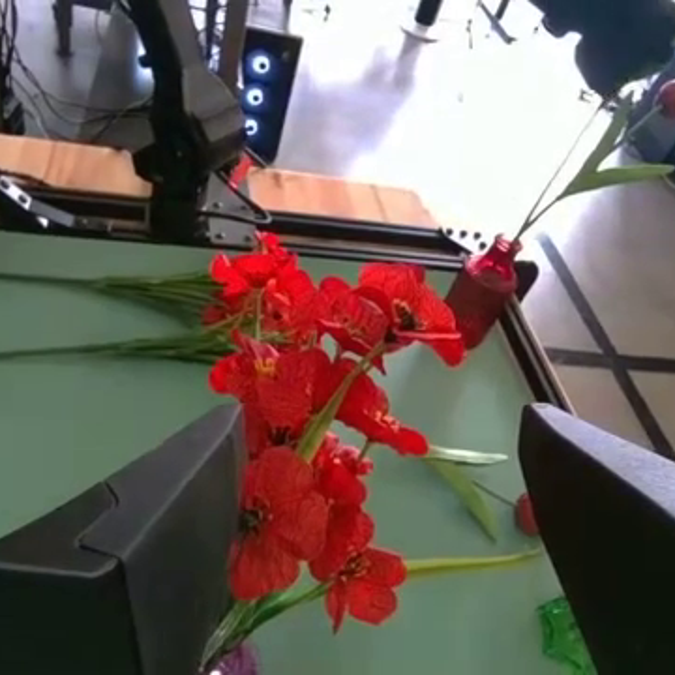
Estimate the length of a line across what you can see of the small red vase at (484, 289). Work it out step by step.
Real span ≈ 5.6 cm
Edges: (460, 274), (506, 303)
Span in the image = sqrt((506 - 460)^2 + (303 - 274)^2) = 54 px
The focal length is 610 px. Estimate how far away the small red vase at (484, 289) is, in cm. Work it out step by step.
Depth = focal length * real span / span in the image = 610 * 5.6 / 54 = 63.3 cm
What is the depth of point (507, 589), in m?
0.478
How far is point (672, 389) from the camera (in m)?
2.090
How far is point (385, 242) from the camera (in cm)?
75.9
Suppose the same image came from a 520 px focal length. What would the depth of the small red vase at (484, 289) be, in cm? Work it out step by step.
Depth = focal length * real span / span in the image = 520 * 5.6 / 54 = 53.9 cm
